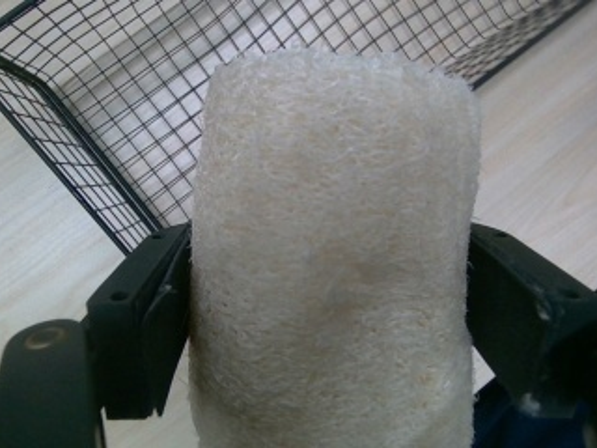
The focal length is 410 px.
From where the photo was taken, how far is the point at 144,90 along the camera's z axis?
0.25 m

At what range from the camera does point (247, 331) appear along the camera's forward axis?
7.5 cm

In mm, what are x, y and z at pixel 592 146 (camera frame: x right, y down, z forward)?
(220, -58, 309)

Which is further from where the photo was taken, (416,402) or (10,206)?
(10,206)

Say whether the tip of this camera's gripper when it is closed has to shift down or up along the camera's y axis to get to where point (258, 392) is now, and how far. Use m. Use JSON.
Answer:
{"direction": "down", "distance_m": 0.024}

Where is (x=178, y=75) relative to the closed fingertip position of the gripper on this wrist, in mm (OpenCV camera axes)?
(-81, -100, 135)

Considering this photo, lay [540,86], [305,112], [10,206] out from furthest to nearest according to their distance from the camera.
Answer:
[540,86]
[10,206]
[305,112]

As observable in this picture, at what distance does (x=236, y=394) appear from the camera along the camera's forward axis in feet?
0.25

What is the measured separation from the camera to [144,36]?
243 mm

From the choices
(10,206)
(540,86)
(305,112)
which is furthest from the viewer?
(540,86)

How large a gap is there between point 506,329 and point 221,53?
234mm

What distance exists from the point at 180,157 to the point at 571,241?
0.963 feet

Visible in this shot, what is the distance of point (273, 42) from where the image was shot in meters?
0.26

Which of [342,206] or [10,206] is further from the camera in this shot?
[10,206]

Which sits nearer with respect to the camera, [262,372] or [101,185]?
[262,372]

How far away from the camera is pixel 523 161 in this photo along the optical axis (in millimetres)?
299

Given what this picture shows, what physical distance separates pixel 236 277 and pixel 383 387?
0.03 meters

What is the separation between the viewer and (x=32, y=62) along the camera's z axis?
0.23 meters

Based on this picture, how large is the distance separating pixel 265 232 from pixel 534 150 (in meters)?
0.29

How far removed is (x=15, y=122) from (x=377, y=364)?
17.0cm

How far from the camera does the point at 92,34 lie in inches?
9.33

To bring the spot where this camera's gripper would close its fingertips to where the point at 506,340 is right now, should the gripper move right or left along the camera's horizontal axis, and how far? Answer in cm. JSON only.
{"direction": "right", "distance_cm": 3.3}

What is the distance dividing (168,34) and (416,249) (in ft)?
0.77

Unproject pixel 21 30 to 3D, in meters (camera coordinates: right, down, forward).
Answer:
(-0.154, -0.107, 0.218)

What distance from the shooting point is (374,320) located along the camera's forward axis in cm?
7.3

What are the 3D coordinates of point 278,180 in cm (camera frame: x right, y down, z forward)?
(-0.3, -0.7, 6.9)

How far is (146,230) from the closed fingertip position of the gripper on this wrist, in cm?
17.4
